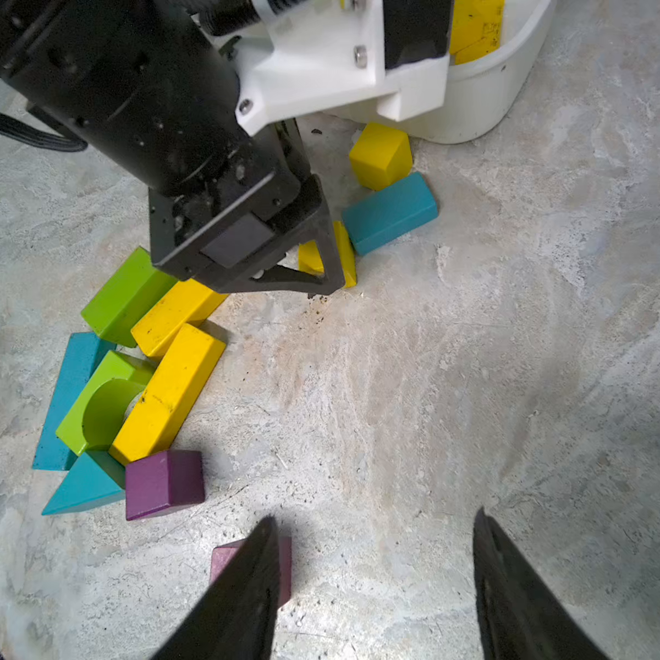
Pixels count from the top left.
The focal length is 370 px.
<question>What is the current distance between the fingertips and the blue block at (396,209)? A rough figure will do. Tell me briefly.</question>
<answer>I estimate 20 cm.</answer>
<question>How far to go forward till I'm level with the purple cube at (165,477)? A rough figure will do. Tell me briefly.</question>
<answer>Close to 9 cm.</answer>
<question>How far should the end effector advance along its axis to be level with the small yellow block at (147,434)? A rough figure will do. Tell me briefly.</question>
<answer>12 cm forward.</answer>
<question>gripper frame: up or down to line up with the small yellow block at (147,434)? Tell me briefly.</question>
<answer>Move the gripper down.</answer>
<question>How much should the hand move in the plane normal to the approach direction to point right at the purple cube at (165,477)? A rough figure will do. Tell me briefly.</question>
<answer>You'd move 11 cm left and 8 cm down.</answer>
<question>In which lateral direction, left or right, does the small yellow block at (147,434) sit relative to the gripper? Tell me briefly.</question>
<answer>Confirmed: left.</answer>
